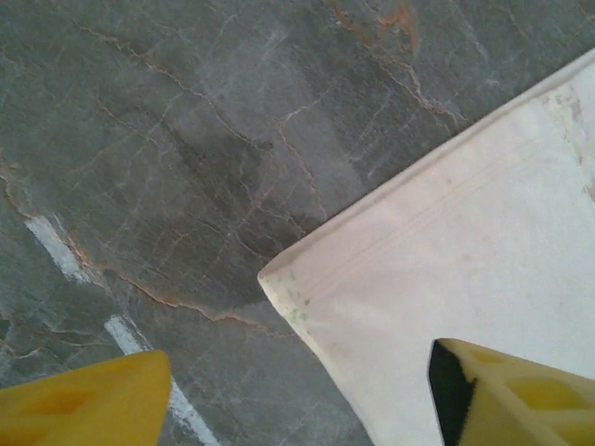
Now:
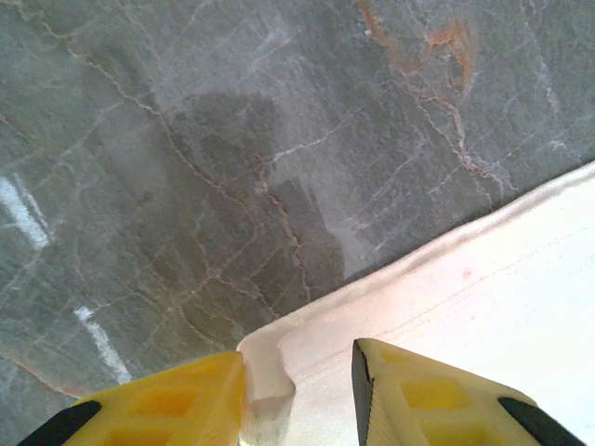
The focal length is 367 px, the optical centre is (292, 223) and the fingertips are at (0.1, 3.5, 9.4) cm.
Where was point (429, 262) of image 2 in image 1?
[417, 176]
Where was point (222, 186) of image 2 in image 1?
[254, 141]
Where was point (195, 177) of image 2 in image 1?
[235, 137]
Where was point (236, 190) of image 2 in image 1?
[264, 143]
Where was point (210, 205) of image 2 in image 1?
[248, 156]
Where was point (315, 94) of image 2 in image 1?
[309, 69]
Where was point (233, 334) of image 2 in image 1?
[274, 249]
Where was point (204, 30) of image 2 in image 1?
[230, 38]
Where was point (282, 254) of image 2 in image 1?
[301, 185]
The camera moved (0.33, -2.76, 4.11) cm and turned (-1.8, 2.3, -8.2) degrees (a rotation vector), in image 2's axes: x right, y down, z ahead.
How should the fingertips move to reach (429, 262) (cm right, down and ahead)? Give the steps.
Match in image 1: (417, 176)
Lens distortion: small
With the camera's turn undone = (417, 176) rotated by (1.8, -2.3, 8.2) degrees = (407, 182)
Parallax in y = 182 - 262 = -80 px
Pixels from centre = 182 - 223 = -41 px
Depth = (focal length · move down - pixels from centre · move ahead) / parallax = (367 · (-2.76) - (-41) · 4.11) / (-80) = (-1012.92 - (-168.51)) / (-80) = -844.41 / (-80) = 10.6 cm
Right of the camera = (x - centre x) · depth / focal length = (429 - 292) · 10.6 / 367 = 4.0 cm
Down from the camera = (y - centre y) · depth / focal length = (262 - 223) · 10.6 / 367 = 1.1 cm
From the fingertips = (right, down, depth) - fingertips = (4.0, 1.1, 10.6) - (0.1, 3.5, 9.4) = (3.9, -2.4, 1.2) cm
Between the fingers? no
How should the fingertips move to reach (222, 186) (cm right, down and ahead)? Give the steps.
Match in image 1: (254, 141)
Lens distortion: small
With the camera's turn undone = (254, 141) rotated by (1.8, -2.3, 8.2) degrees = (252, 123)
Parallax in y = 123 - 186 = -63 px
Pixels from centre = 123 - 223 = -100 px
Depth = (focal length · move down - pixels from centre · move ahead) / parallax = (367 · (-2.76) - (-100) · 4.11) / (-63) = (-1012.92 - (-411)) / (-63) = -601.92 / (-63) = 9.6 cm
Right of the camera = (x - centre x) · depth / focal length = (222 - 292) · 9.6 / 367 = -1.8 cm
Down from the camera = (y - centre y) · depth / focal length = (186 - 223) · 9.6 / 367 = -1.0 cm
From the fingertips = (right, down, depth) - fingertips = (-1.8, -1.0, 9.6) - (0.1, 3.5, 9.4) = (-1.9, -4.5, 0.2) cm
Between the fingers? no
